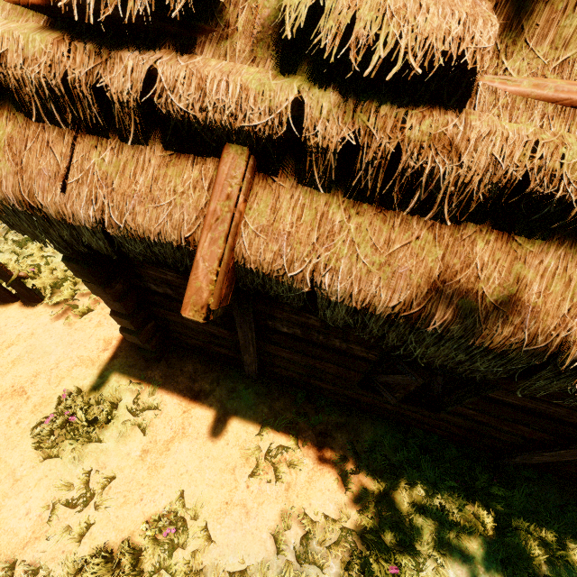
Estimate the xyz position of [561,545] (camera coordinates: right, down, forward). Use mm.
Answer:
(3611, 3408, 3820)

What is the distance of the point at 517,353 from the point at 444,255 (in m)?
0.73

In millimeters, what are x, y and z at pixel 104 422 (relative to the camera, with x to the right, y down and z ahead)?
(-2691, 1954, 4211)

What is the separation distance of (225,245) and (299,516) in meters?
3.85

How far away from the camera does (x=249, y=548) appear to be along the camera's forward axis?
11.9ft

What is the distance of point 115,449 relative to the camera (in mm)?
4152

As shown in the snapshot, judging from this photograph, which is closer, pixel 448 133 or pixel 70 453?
pixel 448 133

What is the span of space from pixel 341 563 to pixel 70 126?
525 centimetres

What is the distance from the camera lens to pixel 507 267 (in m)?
1.59

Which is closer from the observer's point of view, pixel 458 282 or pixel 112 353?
pixel 458 282

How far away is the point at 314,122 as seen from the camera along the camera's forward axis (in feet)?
4.91

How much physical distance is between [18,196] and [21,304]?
4619 millimetres

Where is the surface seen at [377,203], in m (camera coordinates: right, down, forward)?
(0.51, -0.49, 1.67)

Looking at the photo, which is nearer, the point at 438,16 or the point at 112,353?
the point at 438,16

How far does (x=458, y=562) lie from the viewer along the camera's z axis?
3684 mm

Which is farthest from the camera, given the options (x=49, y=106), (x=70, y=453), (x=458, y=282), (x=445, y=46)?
(x=70, y=453)

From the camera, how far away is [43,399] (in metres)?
4.47

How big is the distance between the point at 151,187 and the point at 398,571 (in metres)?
4.83

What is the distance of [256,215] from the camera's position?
1.75 meters

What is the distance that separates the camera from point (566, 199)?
1383 millimetres

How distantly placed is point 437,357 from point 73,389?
507 cm

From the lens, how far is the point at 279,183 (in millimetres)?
1739

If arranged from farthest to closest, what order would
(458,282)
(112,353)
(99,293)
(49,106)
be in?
(112,353), (99,293), (49,106), (458,282)
